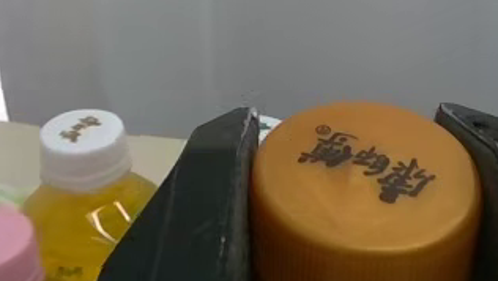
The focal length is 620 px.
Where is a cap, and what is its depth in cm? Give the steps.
Position in the image: (364, 199)
Endpoints: (254, 238), (476, 238)
Size in the image = 476 - 254 = 222 px
Real size ≈ 2.7 cm
Distance = focal length × real size / size in the image = 620 × 2.7 / 222 = 7.5 cm
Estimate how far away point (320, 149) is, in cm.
8.2
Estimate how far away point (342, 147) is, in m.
0.082
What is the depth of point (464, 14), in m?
0.848
